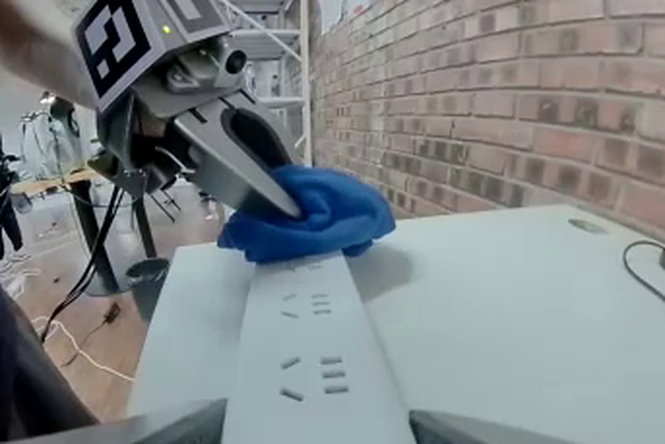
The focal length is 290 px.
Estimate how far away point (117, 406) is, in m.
0.862
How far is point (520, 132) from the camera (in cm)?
49.2
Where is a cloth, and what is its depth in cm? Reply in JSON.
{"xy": [309, 218], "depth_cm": 18.8}
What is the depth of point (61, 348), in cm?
108.0
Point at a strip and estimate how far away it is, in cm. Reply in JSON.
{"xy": [309, 388], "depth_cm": 10.5}
